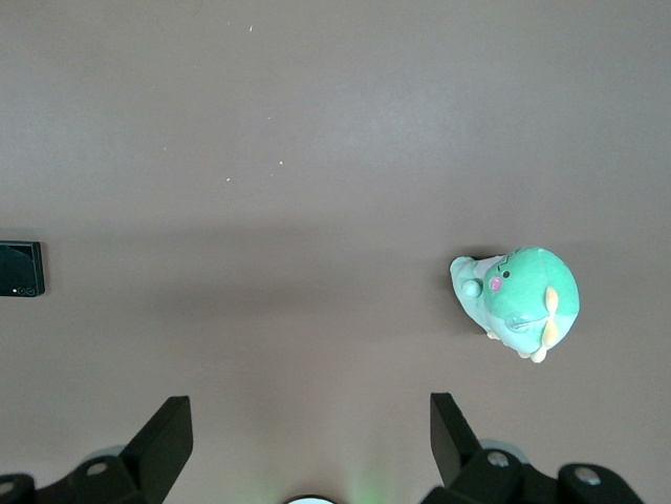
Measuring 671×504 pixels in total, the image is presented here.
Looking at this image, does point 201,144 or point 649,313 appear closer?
point 201,144

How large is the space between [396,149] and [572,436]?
1.832ft

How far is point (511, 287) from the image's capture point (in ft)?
1.499

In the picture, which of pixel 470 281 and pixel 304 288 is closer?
pixel 470 281

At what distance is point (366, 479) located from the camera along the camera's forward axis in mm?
691

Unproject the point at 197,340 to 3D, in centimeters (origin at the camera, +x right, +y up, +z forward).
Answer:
(-22.1, -13.7, 63.7)

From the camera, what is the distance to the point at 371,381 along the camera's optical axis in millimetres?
653

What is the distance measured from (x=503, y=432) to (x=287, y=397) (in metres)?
0.364

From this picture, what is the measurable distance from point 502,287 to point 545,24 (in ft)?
1.213

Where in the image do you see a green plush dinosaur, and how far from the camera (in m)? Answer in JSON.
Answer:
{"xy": [520, 295], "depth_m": 0.450}

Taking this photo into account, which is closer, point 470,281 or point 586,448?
point 470,281

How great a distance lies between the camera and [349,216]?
23.55 inches

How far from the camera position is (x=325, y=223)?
600 millimetres

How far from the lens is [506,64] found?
55.6cm

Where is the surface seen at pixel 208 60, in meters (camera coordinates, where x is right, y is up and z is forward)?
(-0.179, 0.265, 0.554)

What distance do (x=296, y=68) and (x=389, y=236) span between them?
0.886ft

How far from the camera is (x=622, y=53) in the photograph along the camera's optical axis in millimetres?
552

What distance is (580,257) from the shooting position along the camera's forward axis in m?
0.611
